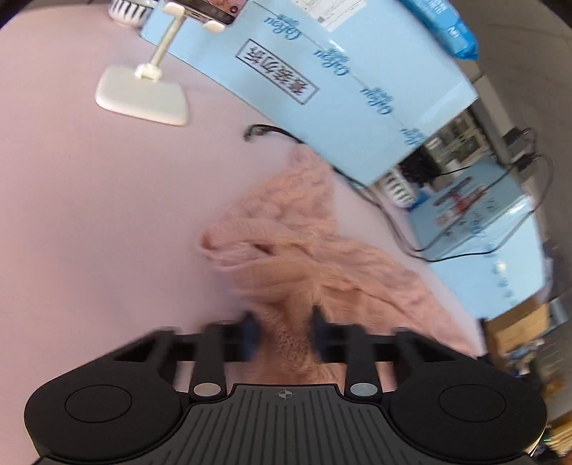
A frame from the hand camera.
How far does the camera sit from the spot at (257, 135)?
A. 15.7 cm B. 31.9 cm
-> B
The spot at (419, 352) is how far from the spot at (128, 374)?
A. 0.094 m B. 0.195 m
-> A
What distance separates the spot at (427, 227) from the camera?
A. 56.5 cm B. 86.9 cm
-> A
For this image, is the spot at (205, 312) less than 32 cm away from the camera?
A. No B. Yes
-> B
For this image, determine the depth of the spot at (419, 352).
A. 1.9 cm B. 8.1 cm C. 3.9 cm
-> B
